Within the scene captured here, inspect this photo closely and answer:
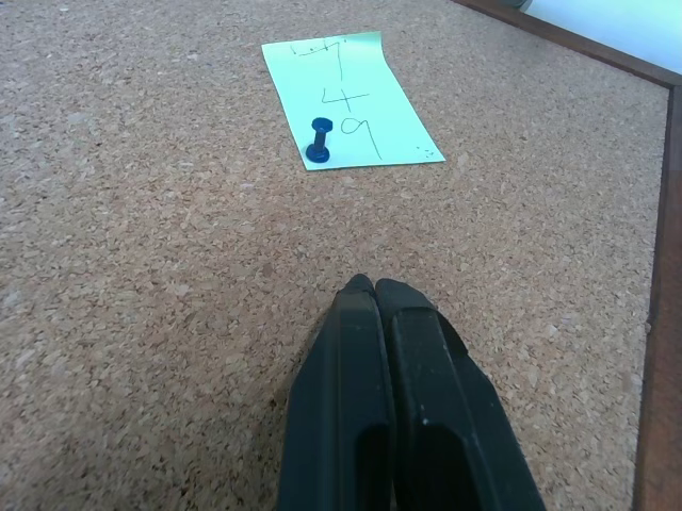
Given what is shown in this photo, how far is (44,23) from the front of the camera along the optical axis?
0.159 m

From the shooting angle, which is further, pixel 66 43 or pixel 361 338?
pixel 66 43

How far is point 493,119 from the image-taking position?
0.173 m

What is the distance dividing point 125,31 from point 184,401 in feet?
0.508

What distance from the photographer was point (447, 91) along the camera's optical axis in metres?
0.181

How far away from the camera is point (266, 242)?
114 millimetres

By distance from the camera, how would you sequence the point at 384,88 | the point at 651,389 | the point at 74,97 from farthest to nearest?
the point at 384,88 → the point at 74,97 → the point at 651,389

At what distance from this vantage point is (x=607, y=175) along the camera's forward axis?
0.162 metres

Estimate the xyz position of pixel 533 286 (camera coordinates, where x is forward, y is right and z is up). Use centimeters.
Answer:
(12.0, 5.5, -0.8)

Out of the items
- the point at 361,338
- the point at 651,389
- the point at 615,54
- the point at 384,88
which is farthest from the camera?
the point at 615,54

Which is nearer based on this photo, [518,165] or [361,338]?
[361,338]

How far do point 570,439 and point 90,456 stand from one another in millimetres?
101

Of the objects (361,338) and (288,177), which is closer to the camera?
(361,338)

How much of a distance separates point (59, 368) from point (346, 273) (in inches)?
2.67

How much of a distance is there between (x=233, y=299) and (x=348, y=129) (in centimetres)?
8.0

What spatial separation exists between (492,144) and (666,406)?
10.3 cm

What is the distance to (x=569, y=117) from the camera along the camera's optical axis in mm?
185

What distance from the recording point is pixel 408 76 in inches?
7.20

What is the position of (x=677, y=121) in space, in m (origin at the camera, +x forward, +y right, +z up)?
(0.198, 0.162, 0.066)

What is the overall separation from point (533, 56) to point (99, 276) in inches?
8.99

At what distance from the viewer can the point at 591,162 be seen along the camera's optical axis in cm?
16.6

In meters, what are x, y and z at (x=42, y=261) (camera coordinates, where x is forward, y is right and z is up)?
(0.099, -0.071, 0.000)

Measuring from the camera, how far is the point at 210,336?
0.095 metres
